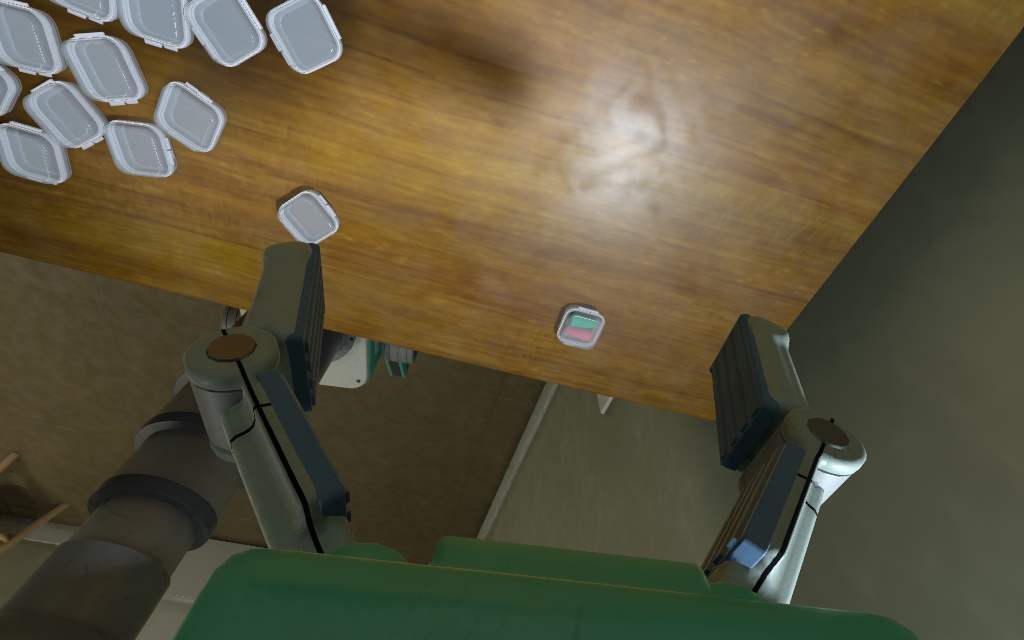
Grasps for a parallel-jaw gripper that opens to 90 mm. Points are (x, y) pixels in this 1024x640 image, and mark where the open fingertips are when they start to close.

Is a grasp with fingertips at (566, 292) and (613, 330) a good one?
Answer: No

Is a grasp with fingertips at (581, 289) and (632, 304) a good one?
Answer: No

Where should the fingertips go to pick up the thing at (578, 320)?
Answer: [[554, 315], [604, 328]]

